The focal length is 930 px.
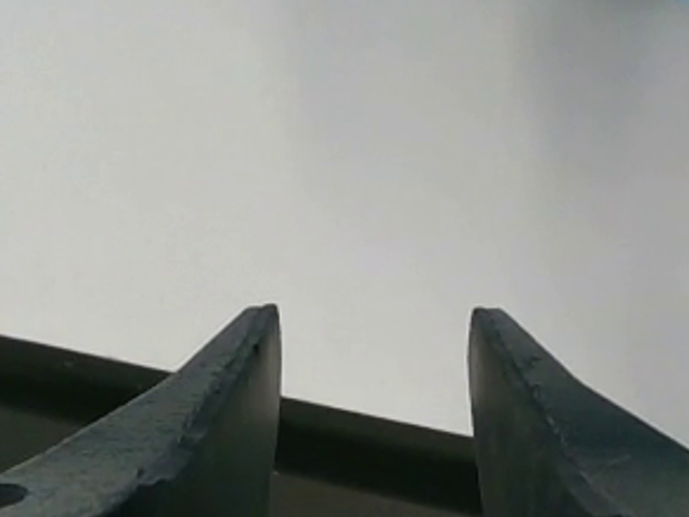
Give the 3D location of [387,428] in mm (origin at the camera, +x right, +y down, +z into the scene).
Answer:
(15, 58, 316)

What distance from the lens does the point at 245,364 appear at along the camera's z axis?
121 mm

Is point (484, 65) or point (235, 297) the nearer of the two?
point (484, 65)

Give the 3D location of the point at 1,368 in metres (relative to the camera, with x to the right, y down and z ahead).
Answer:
(-0.140, 0.045, 0.383)

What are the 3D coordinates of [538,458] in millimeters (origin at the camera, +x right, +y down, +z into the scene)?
(20, 21, 95)

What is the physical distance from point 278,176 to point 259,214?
1.6 cm

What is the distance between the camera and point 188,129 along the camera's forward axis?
0.969 feet

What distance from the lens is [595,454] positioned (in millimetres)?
87

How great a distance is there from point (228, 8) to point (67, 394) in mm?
178

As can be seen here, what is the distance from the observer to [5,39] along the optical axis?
1.013 feet

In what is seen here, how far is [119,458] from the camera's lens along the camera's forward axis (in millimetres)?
88

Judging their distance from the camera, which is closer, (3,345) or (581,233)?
(581,233)

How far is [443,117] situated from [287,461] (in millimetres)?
142

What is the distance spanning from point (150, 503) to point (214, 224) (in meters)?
0.236

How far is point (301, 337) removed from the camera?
0.314 m

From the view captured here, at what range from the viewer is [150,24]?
284 millimetres

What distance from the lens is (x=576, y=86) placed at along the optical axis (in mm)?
240

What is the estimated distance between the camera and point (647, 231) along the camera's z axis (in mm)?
249

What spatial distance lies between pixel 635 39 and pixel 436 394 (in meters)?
0.130

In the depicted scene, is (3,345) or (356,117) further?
(3,345)

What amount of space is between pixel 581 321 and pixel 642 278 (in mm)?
23
